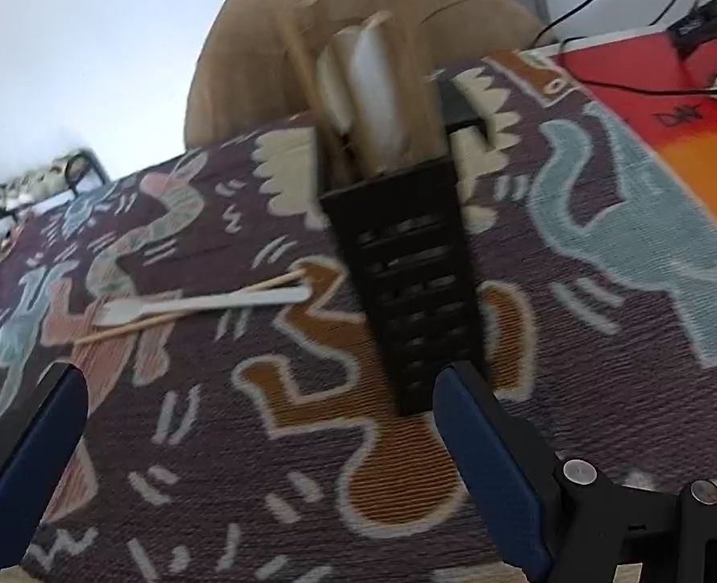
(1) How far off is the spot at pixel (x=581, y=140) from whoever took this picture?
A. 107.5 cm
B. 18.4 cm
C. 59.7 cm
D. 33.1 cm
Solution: D
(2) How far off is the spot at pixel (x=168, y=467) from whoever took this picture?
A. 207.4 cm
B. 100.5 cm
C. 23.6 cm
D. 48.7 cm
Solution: C
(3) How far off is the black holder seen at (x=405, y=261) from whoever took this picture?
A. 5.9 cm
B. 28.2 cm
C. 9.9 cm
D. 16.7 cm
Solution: D
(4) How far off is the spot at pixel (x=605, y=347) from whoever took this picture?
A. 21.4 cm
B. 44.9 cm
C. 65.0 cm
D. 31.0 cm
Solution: A
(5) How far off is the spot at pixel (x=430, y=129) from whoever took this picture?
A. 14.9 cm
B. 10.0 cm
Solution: A
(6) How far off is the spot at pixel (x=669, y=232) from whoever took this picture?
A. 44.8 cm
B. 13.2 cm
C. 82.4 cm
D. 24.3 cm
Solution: D
